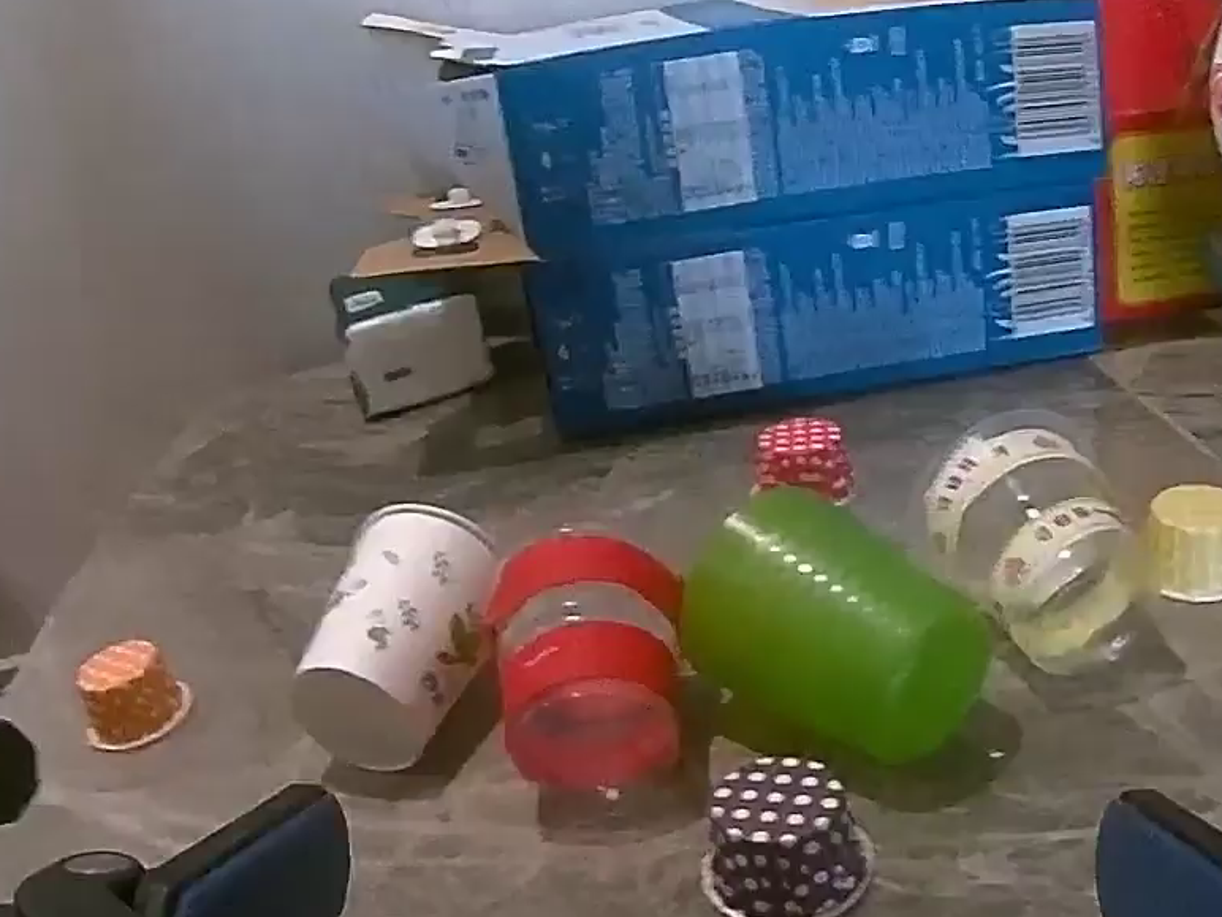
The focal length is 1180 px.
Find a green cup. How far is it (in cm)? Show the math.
Position in the image: (804, 615)
Endpoints: (707, 547), (962, 718)
Span in pixels = √((962 − 707)² + (718 − 547)²) = 307 px
Actual span ≈ 9.6 cm
Depth = focal length × actual span / span in pixels = 1180 × 9.6 / 307 = 36.9 cm
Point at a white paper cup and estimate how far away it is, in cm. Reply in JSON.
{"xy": [391, 659], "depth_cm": 38.2}
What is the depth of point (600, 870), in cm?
34.5
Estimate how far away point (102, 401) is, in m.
0.82
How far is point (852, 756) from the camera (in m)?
0.38
